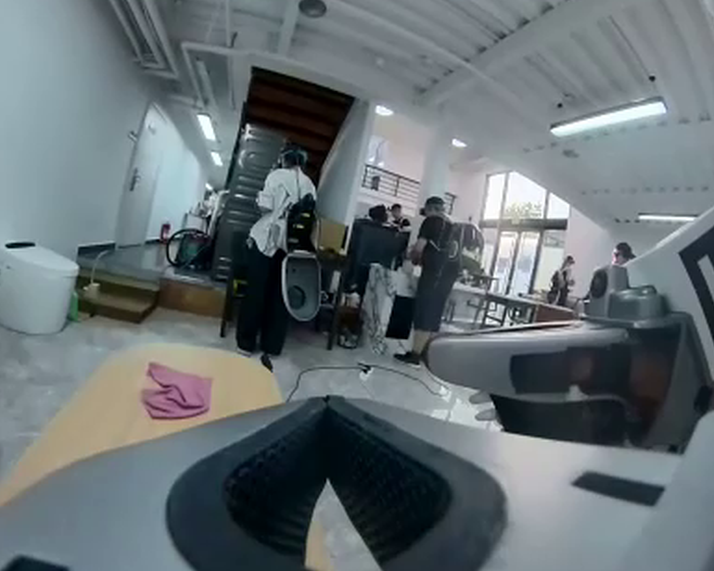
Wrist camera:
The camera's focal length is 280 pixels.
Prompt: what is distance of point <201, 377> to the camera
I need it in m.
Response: 0.68 m, roughly.

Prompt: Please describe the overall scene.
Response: The scene is a bright, high-ceilinged interior with white walls, a staircase and large windows at the far right. Several people stand around tables and equipment, some of them wearing gear on their backs. In the foreground, dark gripper jaws extend over the view beside a light wooden surface.

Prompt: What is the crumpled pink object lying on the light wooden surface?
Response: A piece of cloth.

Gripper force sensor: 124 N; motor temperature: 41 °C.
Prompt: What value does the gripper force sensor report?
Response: The gripper force sensor reports 124 N.

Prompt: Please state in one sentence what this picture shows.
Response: The picture shows a wide-angle view of a spacious indoor work area, with gripper jaws in the foreground and several people standing farther back.

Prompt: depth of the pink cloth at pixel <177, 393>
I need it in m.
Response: I'd estimate 0.54 m.

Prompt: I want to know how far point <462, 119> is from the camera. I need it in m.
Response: The camera is 3.01 m from point <462, 119>.

